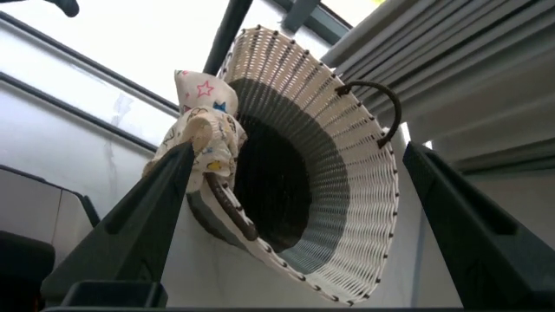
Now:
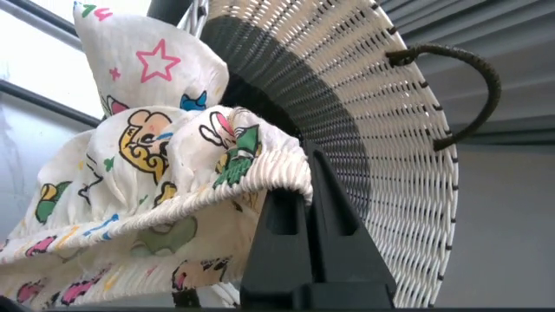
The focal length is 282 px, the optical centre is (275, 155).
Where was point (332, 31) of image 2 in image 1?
[305, 81]
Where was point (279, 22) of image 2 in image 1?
[275, 79]
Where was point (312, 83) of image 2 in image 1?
[302, 116]
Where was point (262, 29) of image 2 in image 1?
[266, 84]
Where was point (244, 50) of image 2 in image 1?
[258, 99]
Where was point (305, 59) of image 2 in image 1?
[294, 100]
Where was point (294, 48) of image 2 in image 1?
[286, 93]
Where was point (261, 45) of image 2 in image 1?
[267, 95]
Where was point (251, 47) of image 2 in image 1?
[261, 96]
